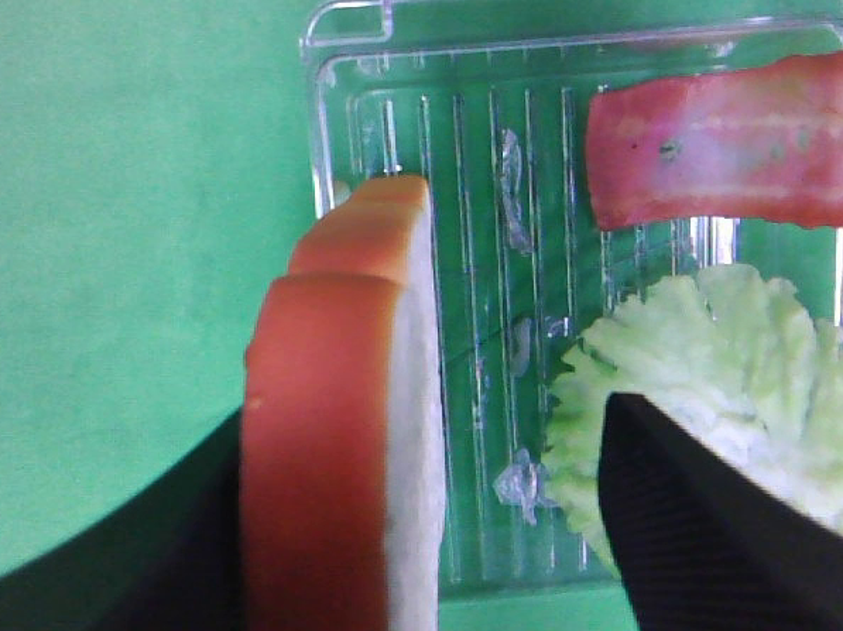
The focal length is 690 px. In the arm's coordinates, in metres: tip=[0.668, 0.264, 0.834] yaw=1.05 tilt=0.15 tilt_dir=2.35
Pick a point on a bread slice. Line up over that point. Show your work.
Bread slice: at (343, 434)
Going straight down, the gripper lands at: (420, 294)
Gap right in the image ≈ -0.014 m
Gap up in the image ≈ 0.016 m (measured in the arm's xy plane; from this camera angle, the point appears below the landing spot)
Image right, in the arm's axes = (cos(yaw), sin(yaw)) = (cos(1.05), sin(1.05)) = (0.498, 0.867)
Image up, in the arm's axes = (-sin(yaw), cos(yaw)) = (-0.867, 0.498)
Move = gap right × image right + gap up × image up = -0.014 × (0.498, 0.867) + 0.016 × (-0.867, 0.498) = (-0.021, -0.004) m
New position = tip + move = (0.668, 0.264) + (-0.021, -0.004) = (0.647, 0.260) m
Length of the move = √((-0.021)² + (-0.004)²) = 0.021 m
Already lined up (within 0.02 m)? 0.021 ≥ 0.02, so no
